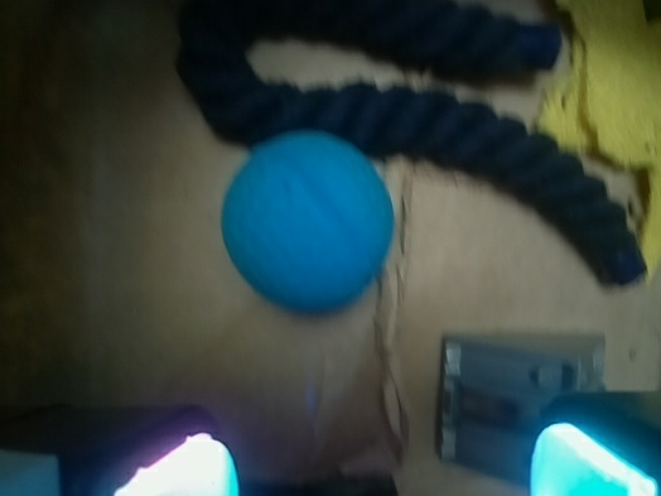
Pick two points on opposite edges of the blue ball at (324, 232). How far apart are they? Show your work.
Real size ≈ 5.0 cm
Edges: (237, 173), (379, 269)
Size in pixels = √((379 - 237)² + (269 - 173)²) = 171 px
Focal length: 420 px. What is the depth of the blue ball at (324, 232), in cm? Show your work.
Depth = focal length · real size / size in pixels = 420 · 5.0 / 171 = 12.3 cm
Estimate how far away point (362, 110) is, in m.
0.142
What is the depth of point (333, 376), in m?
0.160
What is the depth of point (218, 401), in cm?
15.5
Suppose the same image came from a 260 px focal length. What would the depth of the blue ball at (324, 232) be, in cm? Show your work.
Depth = focal length · real size / size in pixels = 260 · 5.0 / 171 = 7.6 cm
